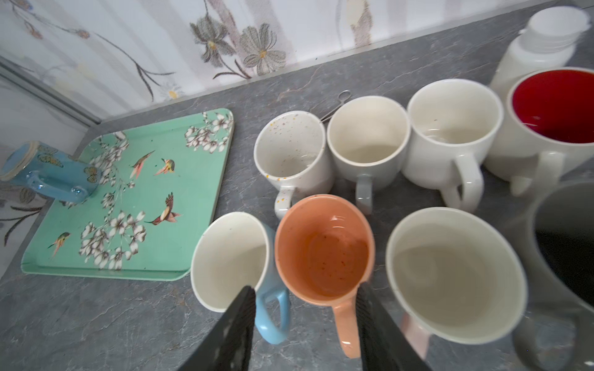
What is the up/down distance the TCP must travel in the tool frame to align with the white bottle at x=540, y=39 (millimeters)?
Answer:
Up 109 millimeters.
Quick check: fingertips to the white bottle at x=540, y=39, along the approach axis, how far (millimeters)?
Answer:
Around 168 millimeters.
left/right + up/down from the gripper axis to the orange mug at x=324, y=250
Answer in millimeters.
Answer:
Right 29 millimeters / down 108 millimeters.
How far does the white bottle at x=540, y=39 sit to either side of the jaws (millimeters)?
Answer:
Right 227 millimeters.
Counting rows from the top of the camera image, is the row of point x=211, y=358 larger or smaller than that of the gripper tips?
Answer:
Larger.
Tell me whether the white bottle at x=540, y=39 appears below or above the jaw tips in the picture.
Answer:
Above.
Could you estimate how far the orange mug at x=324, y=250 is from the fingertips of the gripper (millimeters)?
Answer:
Around 176 millimeters.
